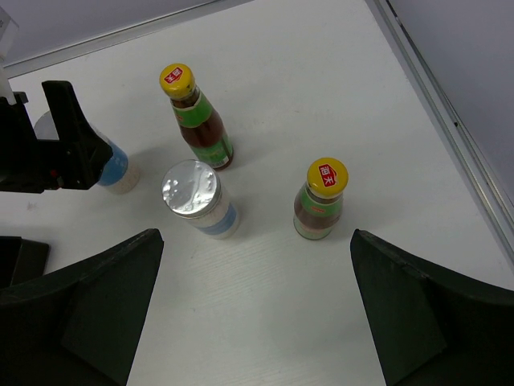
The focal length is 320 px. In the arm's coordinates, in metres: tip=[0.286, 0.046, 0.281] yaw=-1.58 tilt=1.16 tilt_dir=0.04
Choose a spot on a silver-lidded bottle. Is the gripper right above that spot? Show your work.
Silver-lidded bottle: at (195, 196)
Spot straight below the gripper: (279, 270)
Error right in the picture: about -0.073 m
Error up in the picture: about 0.061 m
Picture right, in the arm's axes = (cos(yaw), sin(yaw)) = (cos(-1.58), sin(-1.58)) = (-0.009, -1.000)
Picture up, in the arm's axes = (-sin(yaw), cos(yaw)) = (1.000, -0.009)
Move = error right * picture right + error up * picture up = -0.073 * (-0.009, -1.000) + 0.061 * (1.000, -0.009) = (0.062, 0.072) m
Goal = tip + move = (0.286, 0.046) + (0.062, 0.072) = (0.348, 0.118) m
Length of the move = sqrt(0.062^2 + 0.072^2) = 0.095 m
Lined up (within 0.02 m)? 0.095 >= 0.02, so no
